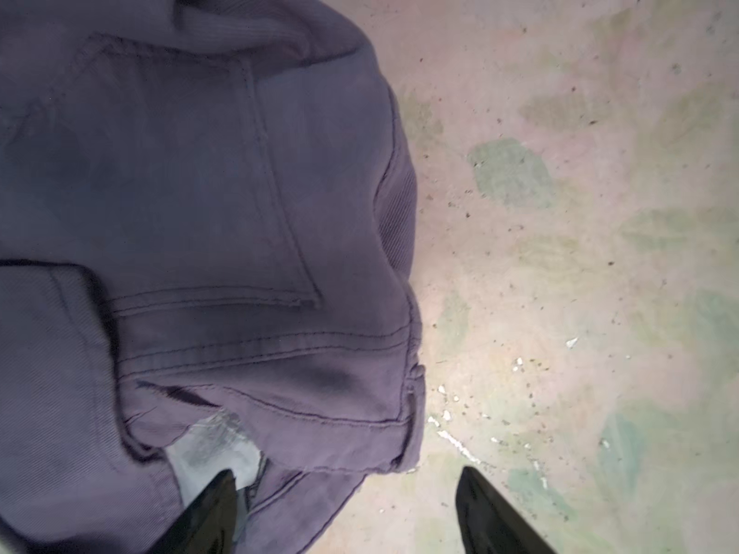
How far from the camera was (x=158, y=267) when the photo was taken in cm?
13.5

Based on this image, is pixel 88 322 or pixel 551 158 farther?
pixel 551 158

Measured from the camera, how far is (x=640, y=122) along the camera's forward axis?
0.580 ft

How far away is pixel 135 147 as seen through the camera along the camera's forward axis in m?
0.132

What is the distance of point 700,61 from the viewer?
174mm

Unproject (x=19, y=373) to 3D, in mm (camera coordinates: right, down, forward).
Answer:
(-174, 44, 138)

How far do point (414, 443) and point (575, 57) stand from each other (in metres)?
0.202

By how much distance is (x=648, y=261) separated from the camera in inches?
7.19

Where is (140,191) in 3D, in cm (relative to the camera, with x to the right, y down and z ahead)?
(-10.0, -3.5, 13.1)

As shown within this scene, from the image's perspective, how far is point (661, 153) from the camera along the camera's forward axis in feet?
0.583

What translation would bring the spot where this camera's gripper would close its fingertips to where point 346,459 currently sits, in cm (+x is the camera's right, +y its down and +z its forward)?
(-0.4, 2.9, 6.2)

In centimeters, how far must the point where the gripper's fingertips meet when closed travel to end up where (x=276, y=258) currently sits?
8.5

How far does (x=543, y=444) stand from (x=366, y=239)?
0.163 meters

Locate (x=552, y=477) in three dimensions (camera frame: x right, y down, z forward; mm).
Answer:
(112, 115, 192)

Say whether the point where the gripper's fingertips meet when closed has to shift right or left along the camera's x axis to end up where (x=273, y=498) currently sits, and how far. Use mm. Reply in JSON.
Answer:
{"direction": "left", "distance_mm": 45}

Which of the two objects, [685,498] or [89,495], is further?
[685,498]

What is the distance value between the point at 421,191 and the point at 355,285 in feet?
0.235

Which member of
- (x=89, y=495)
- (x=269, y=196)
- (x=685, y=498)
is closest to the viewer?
(x=269, y=196)

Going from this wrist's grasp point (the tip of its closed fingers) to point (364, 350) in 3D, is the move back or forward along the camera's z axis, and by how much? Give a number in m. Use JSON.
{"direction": "forward", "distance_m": 0.052}

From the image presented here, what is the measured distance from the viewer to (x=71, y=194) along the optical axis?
130 mm

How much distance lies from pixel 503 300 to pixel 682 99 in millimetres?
125

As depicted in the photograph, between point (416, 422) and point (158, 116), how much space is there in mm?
178

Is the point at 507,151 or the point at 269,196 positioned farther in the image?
the point at 507,151

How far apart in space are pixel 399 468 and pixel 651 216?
0.184 meters

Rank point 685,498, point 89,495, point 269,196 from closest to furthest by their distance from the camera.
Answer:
point 269,196 → point 89,495 → point 685,498

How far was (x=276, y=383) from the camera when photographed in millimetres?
137

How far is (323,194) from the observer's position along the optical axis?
0.131m
